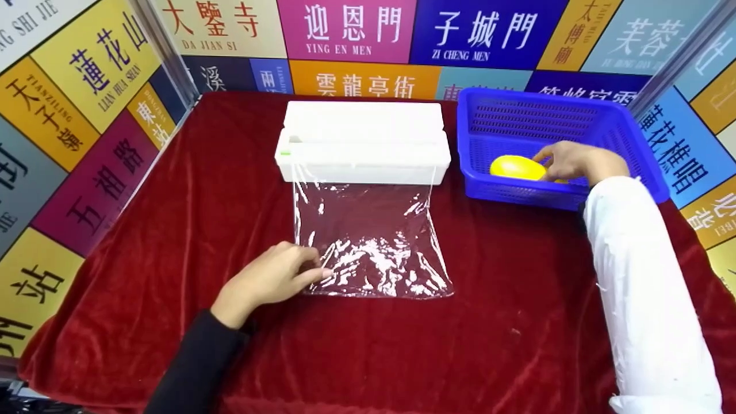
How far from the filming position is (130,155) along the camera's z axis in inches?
26.75

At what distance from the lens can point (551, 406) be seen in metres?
0.421

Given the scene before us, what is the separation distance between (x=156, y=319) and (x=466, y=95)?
2.327 ft

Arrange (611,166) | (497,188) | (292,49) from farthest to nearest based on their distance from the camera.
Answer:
(292,49)
(497,188)
(611,166)

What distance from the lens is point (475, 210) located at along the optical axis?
608mm

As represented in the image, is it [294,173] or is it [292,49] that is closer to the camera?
[294,173]

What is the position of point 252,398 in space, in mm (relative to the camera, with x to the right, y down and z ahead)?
(-152, 261, 426)

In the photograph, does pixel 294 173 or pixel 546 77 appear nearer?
pixel 294 173

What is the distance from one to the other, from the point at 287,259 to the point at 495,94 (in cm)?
57.4

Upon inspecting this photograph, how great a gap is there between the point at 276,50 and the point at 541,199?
0.687 metres

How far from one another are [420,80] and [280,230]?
0.520 meters

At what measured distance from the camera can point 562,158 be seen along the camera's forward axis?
1.667ft

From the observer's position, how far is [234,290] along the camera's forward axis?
39.7 cm

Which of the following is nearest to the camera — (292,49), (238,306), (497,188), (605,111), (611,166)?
(238,306)

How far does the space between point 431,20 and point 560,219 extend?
50.3 cm

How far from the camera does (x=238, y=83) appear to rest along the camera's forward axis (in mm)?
828

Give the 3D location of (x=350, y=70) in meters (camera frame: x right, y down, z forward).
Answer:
(-0.027, -0.361, 0.774)

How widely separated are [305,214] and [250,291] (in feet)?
0.646

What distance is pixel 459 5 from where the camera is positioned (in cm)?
64.0

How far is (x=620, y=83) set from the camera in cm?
76.0

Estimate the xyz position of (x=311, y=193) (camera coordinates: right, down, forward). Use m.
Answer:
(-0.094, -0.035, 0.572)

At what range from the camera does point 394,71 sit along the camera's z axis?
76.7cm
